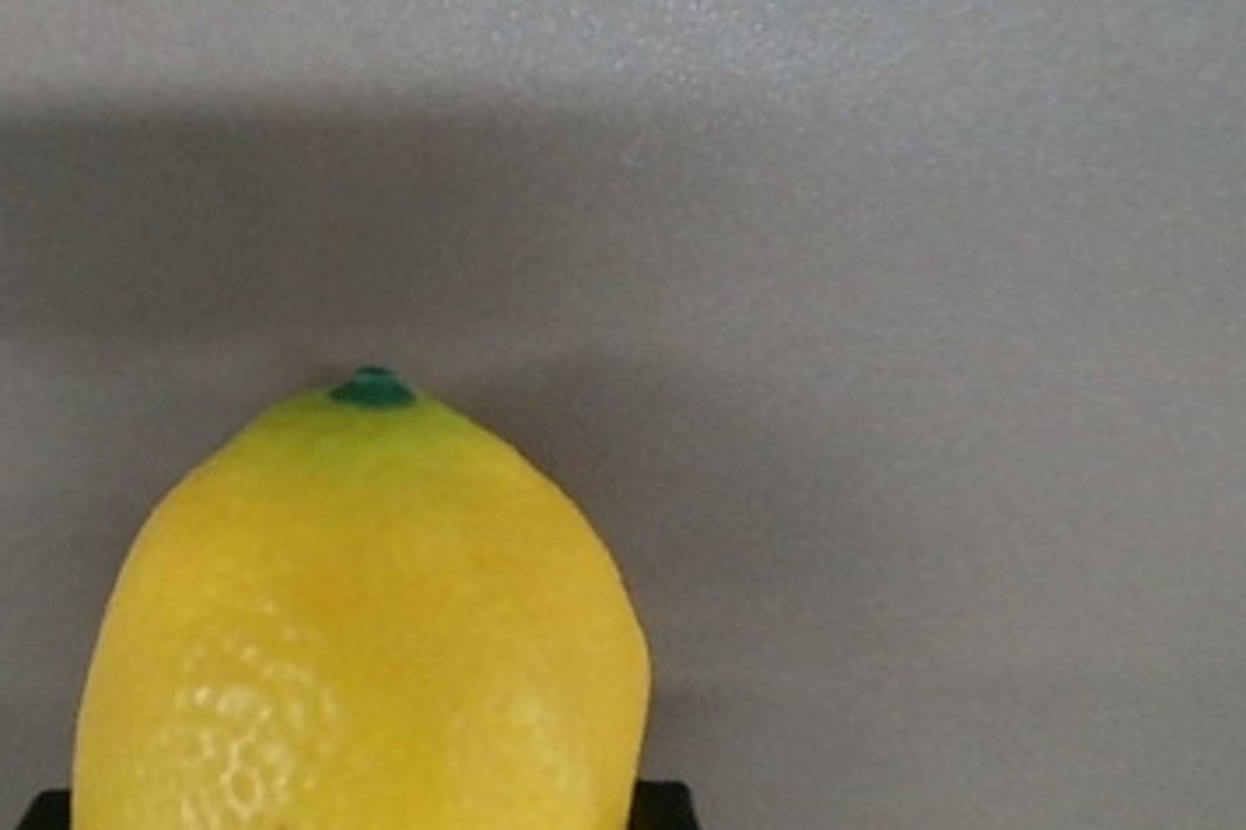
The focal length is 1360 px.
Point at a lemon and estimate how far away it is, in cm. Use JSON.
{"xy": [358, 730], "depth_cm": 12.0}
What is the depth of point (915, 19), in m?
0.160
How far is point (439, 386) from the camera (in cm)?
16.9
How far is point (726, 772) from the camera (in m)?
0.180
